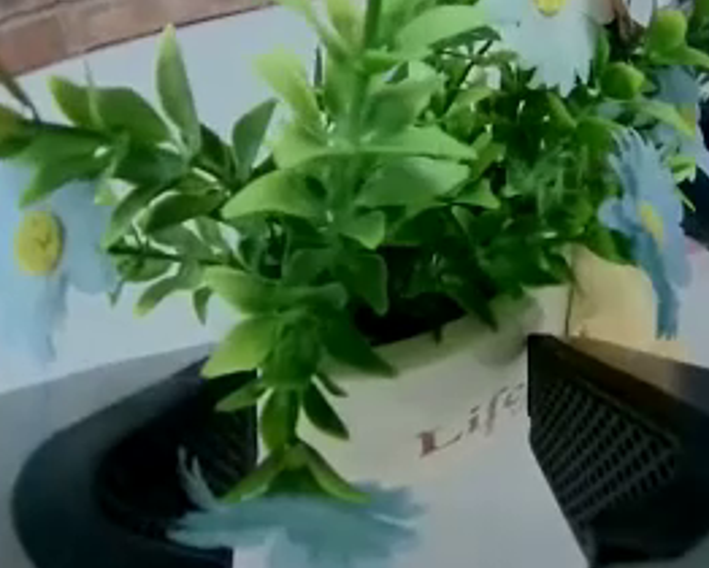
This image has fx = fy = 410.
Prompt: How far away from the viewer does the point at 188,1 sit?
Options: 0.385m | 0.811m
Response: 0.385m

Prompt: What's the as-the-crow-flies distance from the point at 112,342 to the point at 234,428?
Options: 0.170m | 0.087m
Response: 0.170m

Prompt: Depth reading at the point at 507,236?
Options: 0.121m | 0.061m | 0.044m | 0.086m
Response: 0.086m

